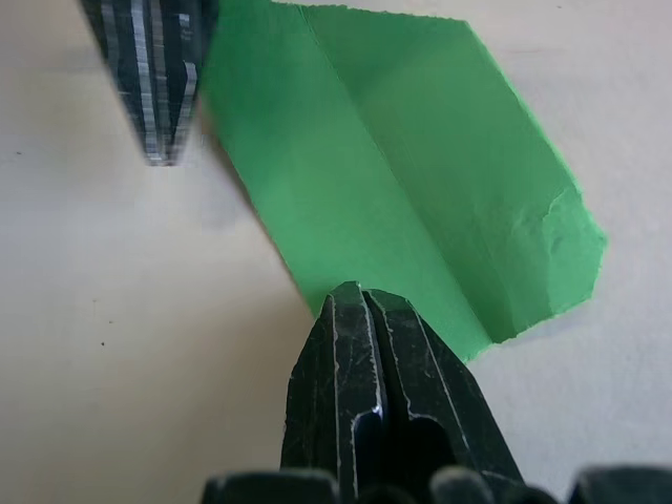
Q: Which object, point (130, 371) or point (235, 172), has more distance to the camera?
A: point (235, 172)
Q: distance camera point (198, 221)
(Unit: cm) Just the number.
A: 11.6
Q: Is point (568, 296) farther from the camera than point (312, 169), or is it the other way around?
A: point (312, 169)
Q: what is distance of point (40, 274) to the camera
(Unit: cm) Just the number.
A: 10.5
